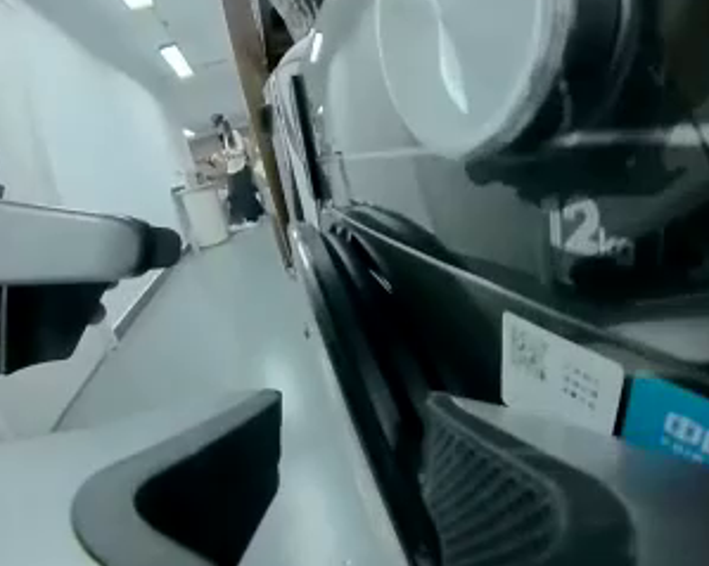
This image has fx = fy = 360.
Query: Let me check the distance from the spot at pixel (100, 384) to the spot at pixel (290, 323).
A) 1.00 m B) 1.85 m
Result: A
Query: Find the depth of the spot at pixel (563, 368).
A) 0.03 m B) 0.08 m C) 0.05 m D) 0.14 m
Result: B
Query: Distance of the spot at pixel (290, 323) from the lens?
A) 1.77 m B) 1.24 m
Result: A
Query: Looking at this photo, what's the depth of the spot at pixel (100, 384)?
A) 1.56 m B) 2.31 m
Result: A
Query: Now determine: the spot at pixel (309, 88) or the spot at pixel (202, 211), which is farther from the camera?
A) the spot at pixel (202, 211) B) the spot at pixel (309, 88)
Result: A
